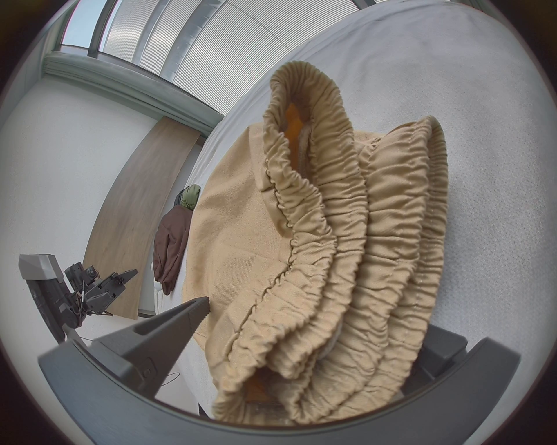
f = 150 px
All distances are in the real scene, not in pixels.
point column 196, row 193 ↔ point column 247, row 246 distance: 46.5 centimetres
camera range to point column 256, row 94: 46.8 centimetres
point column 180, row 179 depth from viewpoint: 97.7 centimetres
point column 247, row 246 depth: 11.5 centimetres
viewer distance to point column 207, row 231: 15.0 centimetres
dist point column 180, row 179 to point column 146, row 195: 27.8 centimetres
